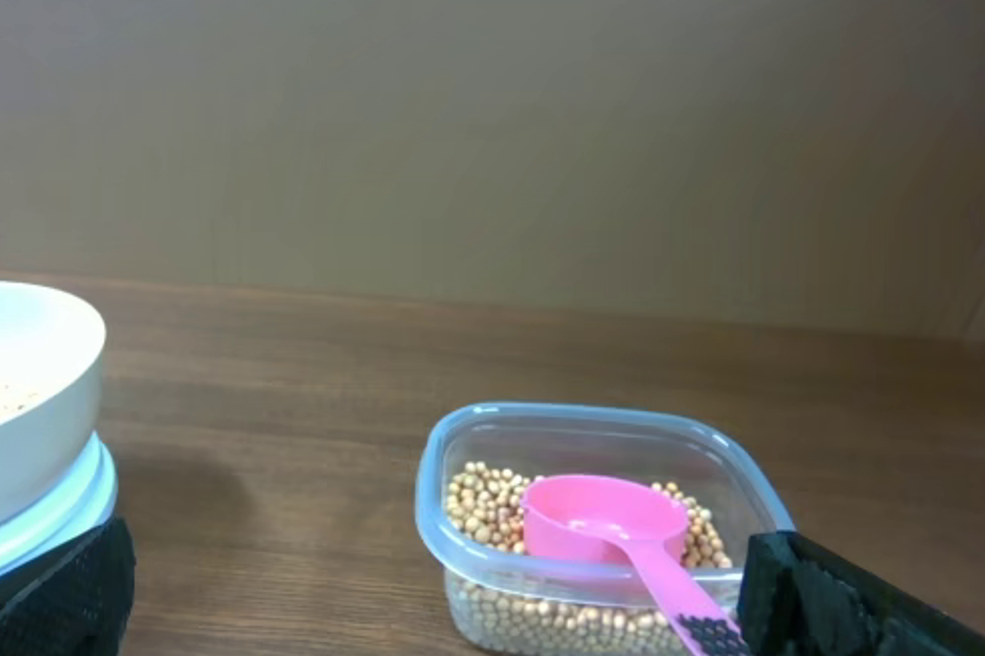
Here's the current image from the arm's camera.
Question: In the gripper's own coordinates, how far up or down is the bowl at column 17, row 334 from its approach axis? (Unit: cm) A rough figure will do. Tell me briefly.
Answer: Go 9 centimetres down.

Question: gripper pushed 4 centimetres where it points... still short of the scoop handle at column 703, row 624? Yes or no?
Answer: Yes

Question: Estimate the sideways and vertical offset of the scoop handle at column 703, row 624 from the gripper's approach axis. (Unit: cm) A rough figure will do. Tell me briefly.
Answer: The gripper should go 8 centimetres right and 10 centimetres down.

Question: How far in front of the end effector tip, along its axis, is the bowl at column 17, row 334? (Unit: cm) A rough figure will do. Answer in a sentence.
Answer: The remaining forward travel before the fingers are even with the bowl at column 17, row 334 is 25 centimetres.

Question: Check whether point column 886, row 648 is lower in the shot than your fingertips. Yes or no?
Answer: Yes.

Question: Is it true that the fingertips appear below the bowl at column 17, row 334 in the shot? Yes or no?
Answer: Yes.

